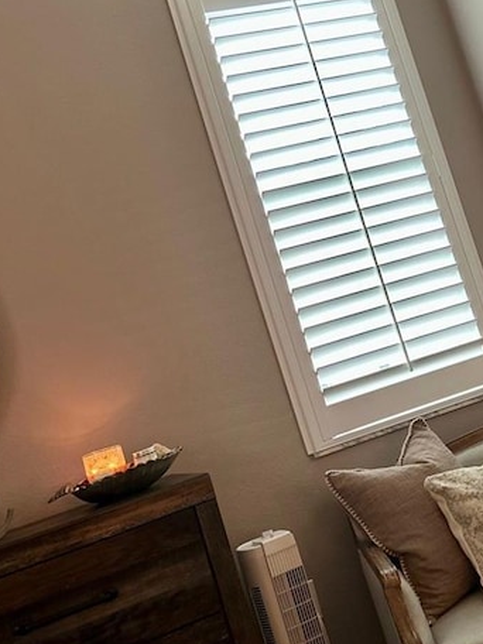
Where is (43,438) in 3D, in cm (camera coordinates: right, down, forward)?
(-59, 35, 297)

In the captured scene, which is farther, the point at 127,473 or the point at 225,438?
the point at 225,438

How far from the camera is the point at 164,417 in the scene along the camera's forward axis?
3077 mm

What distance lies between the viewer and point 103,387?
3.04 m

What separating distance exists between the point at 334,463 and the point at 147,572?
0.89 metres

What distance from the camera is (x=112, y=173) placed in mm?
3158

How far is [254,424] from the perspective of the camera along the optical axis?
314cm

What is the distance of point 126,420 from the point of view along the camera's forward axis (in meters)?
3.04

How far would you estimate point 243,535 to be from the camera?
10.1 feet

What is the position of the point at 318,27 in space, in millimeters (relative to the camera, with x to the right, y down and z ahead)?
(270, -1035, 3408)

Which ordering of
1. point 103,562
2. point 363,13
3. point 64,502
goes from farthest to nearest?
point 363,13 → point 64,502 → point 103,562

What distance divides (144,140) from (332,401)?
106cm

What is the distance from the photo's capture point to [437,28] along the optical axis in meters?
3.58

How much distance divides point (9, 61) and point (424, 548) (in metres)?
1.95

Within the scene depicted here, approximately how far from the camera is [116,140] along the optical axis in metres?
3.18

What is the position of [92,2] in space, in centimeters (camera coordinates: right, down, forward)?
(-49, -106, 323)

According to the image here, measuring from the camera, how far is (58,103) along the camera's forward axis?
3142mm

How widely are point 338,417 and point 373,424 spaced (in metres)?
0.12

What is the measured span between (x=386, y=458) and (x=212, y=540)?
34.9 inches

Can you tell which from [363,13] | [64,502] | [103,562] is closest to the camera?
[103,562]

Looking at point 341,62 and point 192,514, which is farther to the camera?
point 341,62

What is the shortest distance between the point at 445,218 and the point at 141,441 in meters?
1.30

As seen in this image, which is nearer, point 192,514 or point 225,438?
point 192,514
